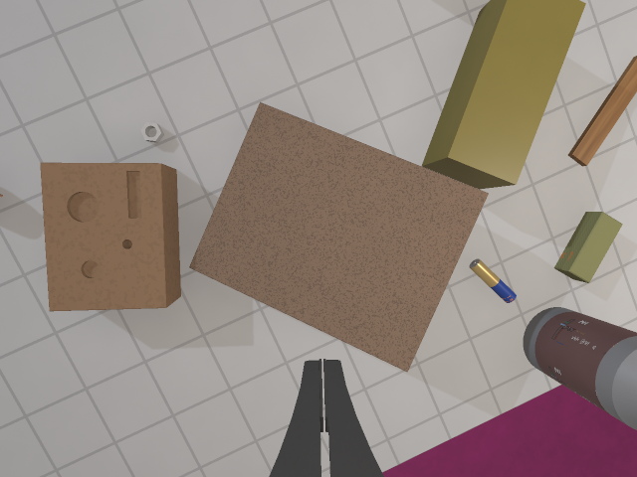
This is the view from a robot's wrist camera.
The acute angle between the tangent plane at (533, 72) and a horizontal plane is 0 deg.
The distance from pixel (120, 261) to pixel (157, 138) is 0.093 meters.
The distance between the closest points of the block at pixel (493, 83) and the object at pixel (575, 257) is 0.091 meters.
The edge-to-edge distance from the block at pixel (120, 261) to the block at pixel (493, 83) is 0.190 meters.
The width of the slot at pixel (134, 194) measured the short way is 0.008 meters.
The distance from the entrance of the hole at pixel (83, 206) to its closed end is 0.003 meters.
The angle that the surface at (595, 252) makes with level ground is 0 deg.
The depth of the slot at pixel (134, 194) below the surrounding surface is 0.003 meters.
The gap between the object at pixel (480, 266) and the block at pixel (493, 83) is 0.057 meters.
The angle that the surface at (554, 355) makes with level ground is 90 deg.
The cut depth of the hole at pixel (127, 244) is 0.011 meters.
